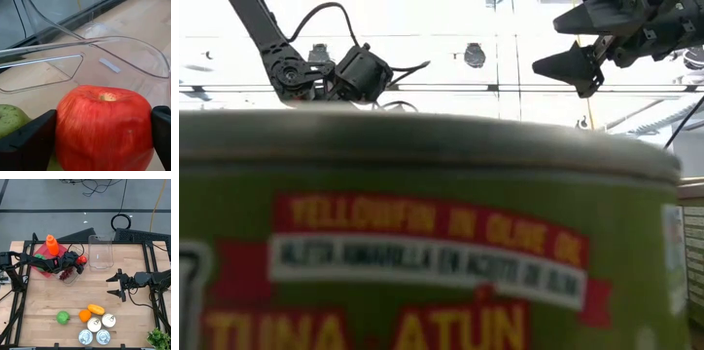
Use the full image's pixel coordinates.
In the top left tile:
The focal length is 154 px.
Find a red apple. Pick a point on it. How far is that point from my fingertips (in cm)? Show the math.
Where the fingertips would meet: pixel (100, 113), depth: about 11.0 cm
Red apple: pixel (104, 125), depth: about 8.2 cm
Ahead = object depth - fingertip depth = 8.2 - 11.0 = -2.8 cm
Right of the fingertips: about 0.0 cm
Down from the fingertips: about 0.2 cm
Total distance = sqrt(ahead^2 + right^2 + down^2) = sqrt((-2.8)^2 + 0.0^2 + 0.2^2) = 2.8 cm
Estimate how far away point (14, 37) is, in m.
1.682
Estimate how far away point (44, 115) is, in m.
0.094
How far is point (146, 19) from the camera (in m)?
0.337
